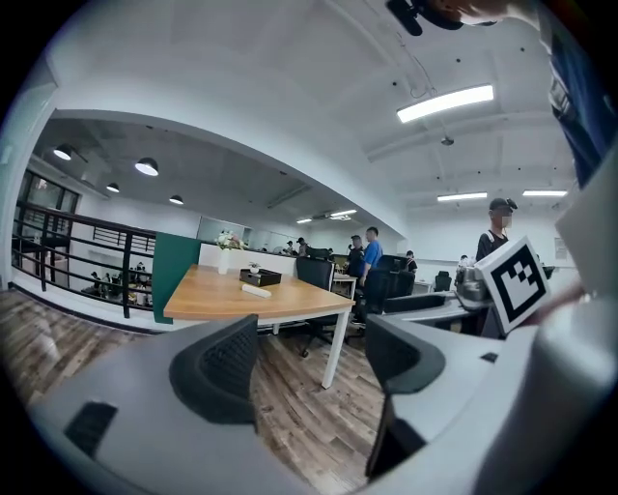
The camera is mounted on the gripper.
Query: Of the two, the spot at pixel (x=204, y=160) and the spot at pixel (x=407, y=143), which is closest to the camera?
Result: The spot at pixel (x=407, y=143).
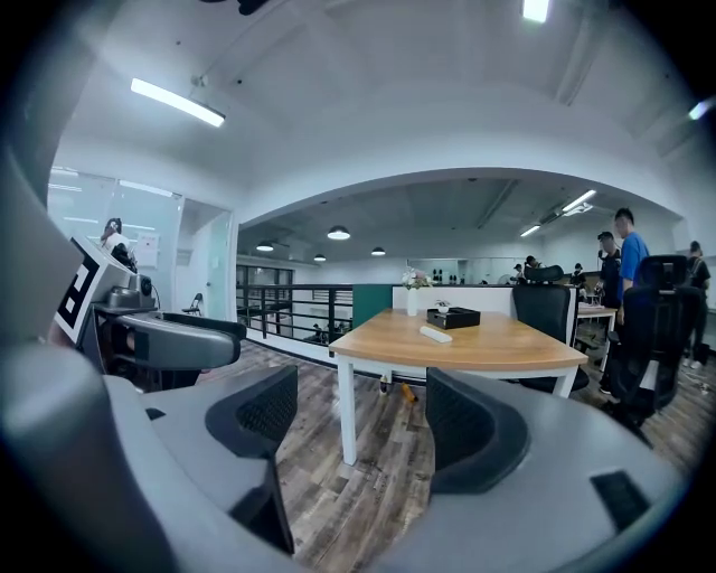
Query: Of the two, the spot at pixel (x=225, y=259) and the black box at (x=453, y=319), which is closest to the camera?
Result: The black box at (x=453, y=319).
